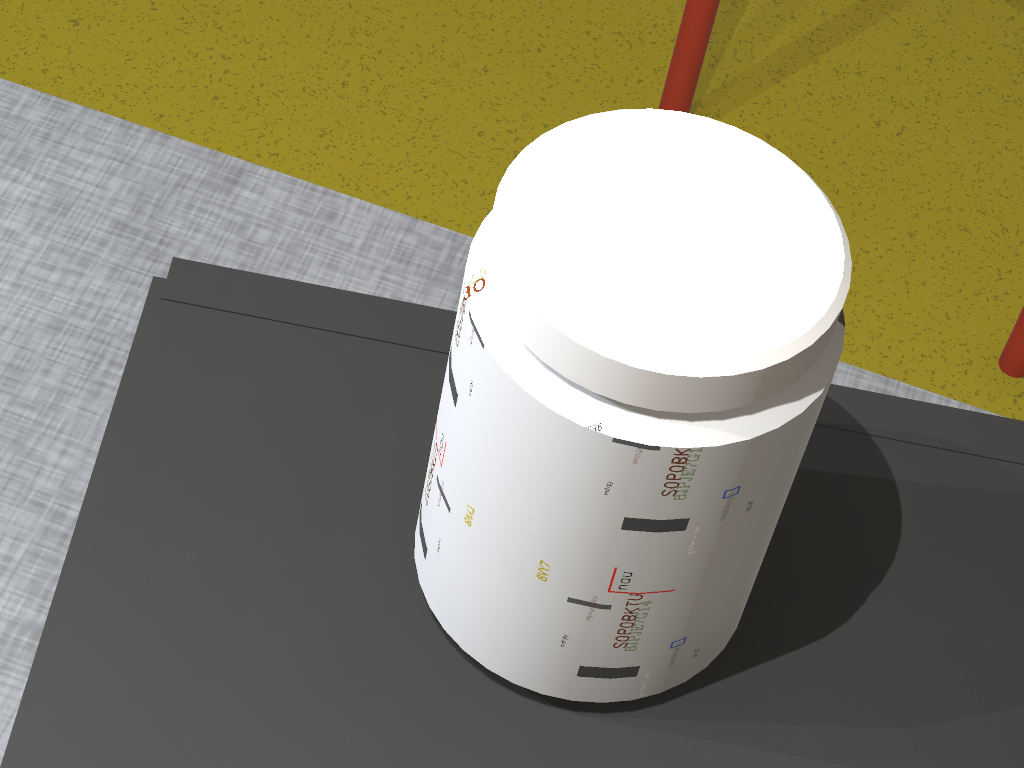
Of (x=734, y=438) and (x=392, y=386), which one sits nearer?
(x=734, y=438)

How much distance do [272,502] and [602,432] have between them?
0.128 m

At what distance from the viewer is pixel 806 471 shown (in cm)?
59.9

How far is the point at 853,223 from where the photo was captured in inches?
84.07

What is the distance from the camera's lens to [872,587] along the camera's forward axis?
0.578 metres

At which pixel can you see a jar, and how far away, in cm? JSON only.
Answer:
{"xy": [627, 400], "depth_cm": 46.3}

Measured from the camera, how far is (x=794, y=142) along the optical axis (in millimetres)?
2192

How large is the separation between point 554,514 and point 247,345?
0.450 feet

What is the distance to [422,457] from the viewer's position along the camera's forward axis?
0.584 metres

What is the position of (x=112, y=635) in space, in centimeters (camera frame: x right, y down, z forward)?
(-9.0, 5.7, 53.9)

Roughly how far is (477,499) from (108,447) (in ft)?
0.368

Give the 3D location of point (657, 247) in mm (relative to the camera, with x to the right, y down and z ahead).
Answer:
(29, -27, 474)

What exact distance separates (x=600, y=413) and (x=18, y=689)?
433 mm

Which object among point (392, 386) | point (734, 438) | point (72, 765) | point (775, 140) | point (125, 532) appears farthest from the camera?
point (775, 140)

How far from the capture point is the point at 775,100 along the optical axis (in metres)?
2.225

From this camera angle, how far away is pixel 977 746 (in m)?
0.553

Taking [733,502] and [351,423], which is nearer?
[733,502]

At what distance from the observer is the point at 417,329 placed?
610mm
